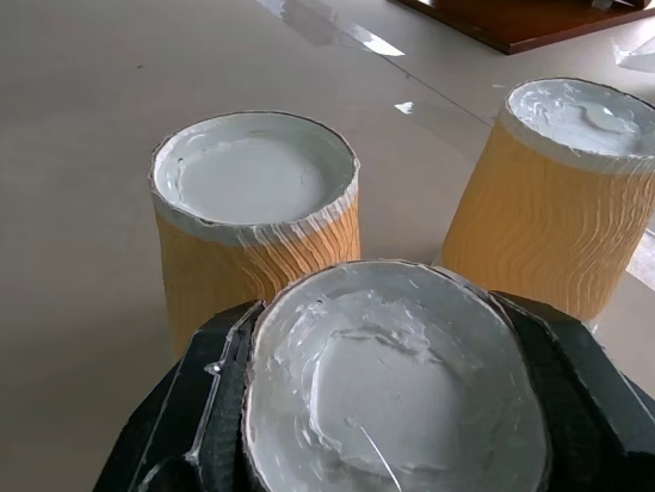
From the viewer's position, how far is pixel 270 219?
11.8 cm

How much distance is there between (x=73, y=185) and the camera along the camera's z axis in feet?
0.832

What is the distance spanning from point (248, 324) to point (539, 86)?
0.449 ft

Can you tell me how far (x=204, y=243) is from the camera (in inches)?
4.76

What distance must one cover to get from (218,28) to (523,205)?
1.166ft

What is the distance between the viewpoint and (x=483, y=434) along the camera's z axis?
7.0 cm

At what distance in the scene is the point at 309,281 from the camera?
3.69 inches

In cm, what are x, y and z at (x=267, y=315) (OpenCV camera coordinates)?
(-1.1, 1.3, 8.6)

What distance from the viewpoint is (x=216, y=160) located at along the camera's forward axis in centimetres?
13.3

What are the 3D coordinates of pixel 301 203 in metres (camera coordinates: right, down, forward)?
(-0.007, -0.011, 0.121)

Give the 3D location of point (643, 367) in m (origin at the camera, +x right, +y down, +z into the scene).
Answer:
(0.120, 0.046, 0.174)

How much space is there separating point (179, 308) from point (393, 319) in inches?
3.13

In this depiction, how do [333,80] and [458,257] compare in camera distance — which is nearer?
[458,257]

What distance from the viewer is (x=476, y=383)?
3.01 inches

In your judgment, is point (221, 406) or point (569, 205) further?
point (569, 205)

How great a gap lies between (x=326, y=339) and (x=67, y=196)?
0.710ft

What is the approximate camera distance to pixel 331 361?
0.082 meters

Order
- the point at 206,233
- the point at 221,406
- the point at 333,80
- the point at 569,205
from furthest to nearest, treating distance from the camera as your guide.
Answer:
the point at 333,80 → the point at 569,205 → the point at 206,233 → the point at 221,406

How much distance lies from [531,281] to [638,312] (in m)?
0.066

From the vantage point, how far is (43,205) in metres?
0.241

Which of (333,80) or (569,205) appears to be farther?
(333,80)

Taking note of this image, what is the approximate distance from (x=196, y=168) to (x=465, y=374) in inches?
3.54

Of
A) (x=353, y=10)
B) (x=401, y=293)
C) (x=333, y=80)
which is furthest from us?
(x=353, y=10)
